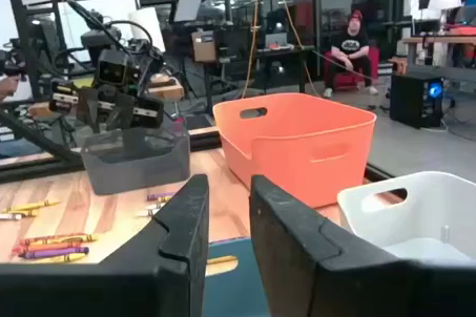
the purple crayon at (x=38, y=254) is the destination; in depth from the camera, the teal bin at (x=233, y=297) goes farther
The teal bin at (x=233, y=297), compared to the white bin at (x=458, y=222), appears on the left side in the image.
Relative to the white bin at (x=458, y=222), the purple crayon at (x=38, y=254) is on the left in the image.
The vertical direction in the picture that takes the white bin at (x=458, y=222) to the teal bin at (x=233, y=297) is down.
